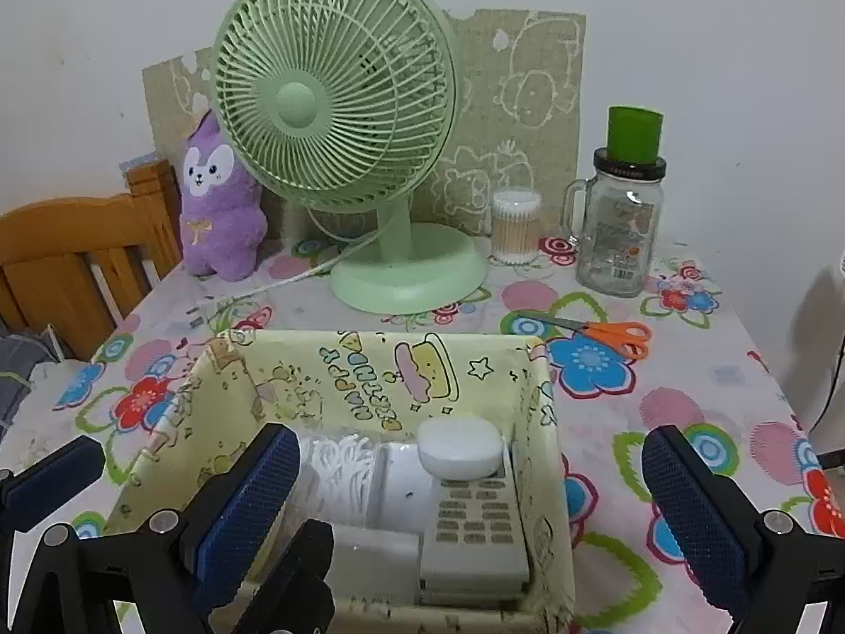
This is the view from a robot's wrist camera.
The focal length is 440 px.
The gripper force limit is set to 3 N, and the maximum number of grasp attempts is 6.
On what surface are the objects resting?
A table with a floral tablecloth
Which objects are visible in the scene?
The scene includes a fan, a purple plush toy, a container of cotton swabs, a glass jar with a handle, scissors, a basket holding a remote and other items, and a wooden chair.
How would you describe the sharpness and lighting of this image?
The image is somewhat soft and grainy, with moderate indoor lighting.
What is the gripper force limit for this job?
The gripper force limit is 3 N.
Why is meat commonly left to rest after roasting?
Resting allows the juices to redistribute, so that less liquid is lost when the meat is carved.
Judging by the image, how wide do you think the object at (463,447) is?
~4.6 cm
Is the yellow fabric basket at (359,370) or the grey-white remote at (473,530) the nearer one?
The grey-white remote
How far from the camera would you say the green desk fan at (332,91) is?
~26.3 cm
